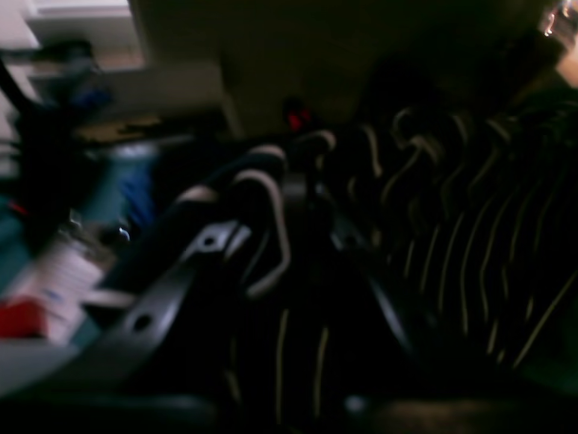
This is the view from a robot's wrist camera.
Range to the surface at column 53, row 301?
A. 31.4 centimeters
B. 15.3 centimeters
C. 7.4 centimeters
A.
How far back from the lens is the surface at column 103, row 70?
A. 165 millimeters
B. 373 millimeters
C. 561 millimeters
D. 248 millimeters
B.
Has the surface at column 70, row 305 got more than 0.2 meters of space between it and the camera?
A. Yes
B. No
A.
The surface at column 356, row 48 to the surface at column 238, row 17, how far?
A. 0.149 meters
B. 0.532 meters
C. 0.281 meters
A.
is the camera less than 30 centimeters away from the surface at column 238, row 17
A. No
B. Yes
A.
